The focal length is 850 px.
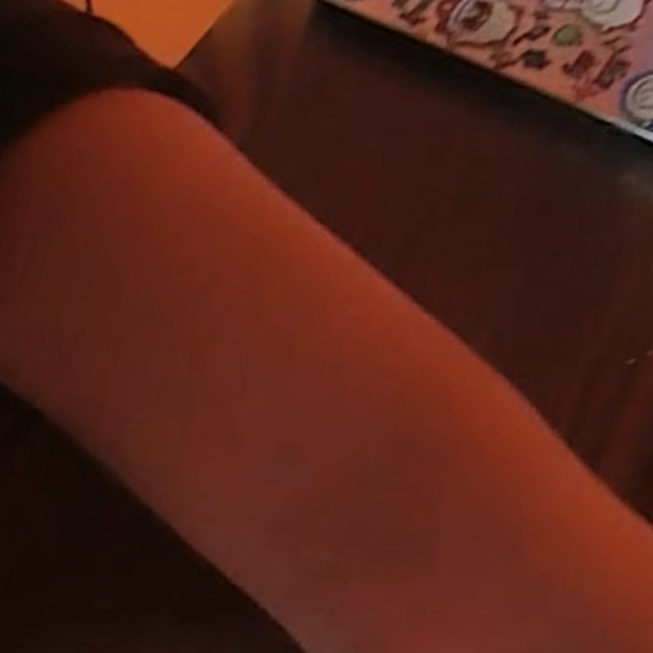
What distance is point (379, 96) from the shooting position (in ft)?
0.916

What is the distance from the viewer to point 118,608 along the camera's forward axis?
170 mm

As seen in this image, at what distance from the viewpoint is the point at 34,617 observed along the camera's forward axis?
0.564ft

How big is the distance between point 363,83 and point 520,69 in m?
0.053

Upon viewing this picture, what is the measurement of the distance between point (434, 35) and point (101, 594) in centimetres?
18.7

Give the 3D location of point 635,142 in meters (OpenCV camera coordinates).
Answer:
(0.090, -0.054, 0.247)

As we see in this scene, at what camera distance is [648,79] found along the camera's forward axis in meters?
0.252

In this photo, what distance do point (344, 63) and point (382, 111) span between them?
0.020 meters

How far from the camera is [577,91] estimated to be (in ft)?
0.827

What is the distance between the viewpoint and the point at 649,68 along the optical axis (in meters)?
0.254

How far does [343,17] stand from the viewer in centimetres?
27.1

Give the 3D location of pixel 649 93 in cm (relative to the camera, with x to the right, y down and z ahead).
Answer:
(9.5, -6.9, 25.0)

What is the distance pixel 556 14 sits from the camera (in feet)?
0.876

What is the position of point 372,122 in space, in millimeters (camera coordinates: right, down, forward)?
(16, -69, 286)

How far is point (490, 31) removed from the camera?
0.862 feet
